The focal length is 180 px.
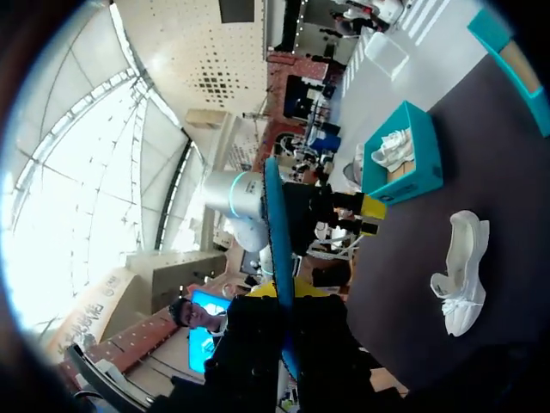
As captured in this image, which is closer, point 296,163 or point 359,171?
point 359,171

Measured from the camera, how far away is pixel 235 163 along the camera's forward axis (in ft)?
25.109

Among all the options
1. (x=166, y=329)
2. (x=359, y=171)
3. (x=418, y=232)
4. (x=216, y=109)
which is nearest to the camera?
(x=418, y=232)

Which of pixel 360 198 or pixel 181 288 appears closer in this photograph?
pixel 360 198

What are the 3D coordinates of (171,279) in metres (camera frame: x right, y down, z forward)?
(-3.957, 2.301, 4.917)

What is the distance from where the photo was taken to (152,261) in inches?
182.81

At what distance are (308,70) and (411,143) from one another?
6.701 meters

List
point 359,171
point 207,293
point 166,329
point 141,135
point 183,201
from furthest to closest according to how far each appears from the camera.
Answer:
point 183,201 → point 141,135 → point 166,329 → point 359,171 → point 207,293

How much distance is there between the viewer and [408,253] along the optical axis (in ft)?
1.739

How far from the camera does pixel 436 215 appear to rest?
430 mm

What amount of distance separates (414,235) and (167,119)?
839.0 centimetres

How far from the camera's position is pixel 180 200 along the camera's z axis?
6.689 metres

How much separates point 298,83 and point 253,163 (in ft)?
12.494

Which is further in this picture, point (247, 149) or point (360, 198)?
point (247, 149)

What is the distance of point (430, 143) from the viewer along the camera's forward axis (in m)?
0.425

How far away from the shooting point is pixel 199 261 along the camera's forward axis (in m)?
6.326

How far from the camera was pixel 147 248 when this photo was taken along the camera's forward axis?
509.7cm

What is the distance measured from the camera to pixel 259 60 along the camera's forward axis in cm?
471.9

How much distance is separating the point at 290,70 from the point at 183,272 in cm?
833.1

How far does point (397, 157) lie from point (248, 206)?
0.624 m

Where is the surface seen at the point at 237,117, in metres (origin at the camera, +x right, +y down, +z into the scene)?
(-2.042, -3.821, 6.462)

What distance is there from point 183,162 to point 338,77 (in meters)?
7.141

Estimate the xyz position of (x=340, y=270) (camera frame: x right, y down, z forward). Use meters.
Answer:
(0.729, 0.814, 2.330)
